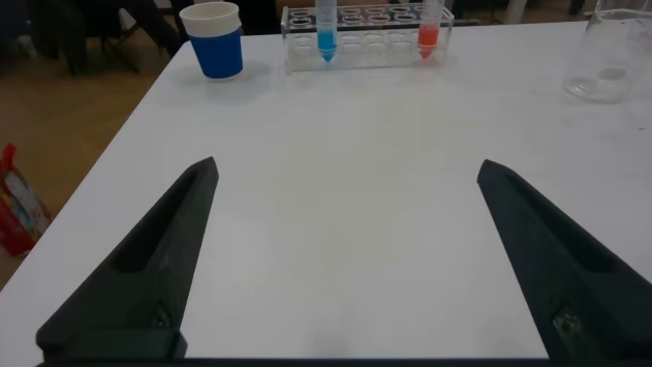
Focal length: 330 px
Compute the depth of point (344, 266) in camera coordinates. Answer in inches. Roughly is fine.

10

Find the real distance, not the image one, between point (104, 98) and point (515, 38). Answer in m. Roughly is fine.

2.04

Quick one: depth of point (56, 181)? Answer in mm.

1369

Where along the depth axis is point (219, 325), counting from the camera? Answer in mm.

222

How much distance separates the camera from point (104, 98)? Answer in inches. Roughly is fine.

73

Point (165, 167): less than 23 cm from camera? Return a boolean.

False

